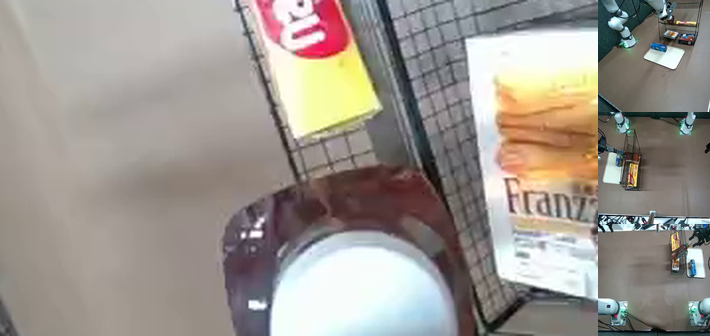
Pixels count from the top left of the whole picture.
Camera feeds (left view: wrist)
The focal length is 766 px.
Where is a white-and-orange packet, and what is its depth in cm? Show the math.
Pixel: (569, 165)
Edge pixels: (560, 23), (578, 297)
Span in pixels = √((578 − 560)² + (297 − 23)²) = 275 px
Actual span ≈ 16.1 cm
Depth = focal length × actual span ÷ span in pixels = 766 × 16.1 ÷ 275 = 44.8 cm
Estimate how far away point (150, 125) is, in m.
0.81
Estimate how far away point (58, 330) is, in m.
1.26
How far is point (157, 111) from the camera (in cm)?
79.0
